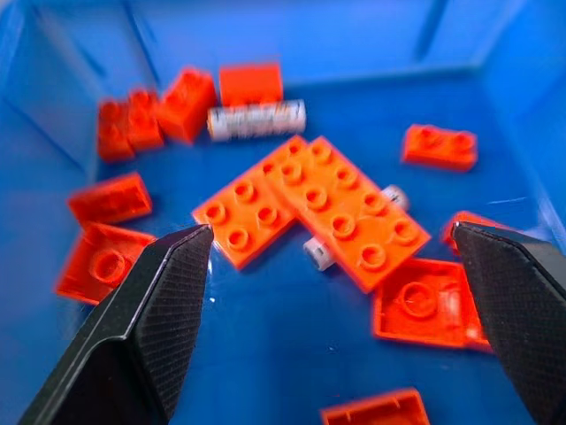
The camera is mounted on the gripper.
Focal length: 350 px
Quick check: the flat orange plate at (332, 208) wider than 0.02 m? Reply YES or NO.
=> YES
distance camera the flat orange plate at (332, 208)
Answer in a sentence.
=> The flat orange plate at (332, 208) appears at a camera distance of 14.4 cm.
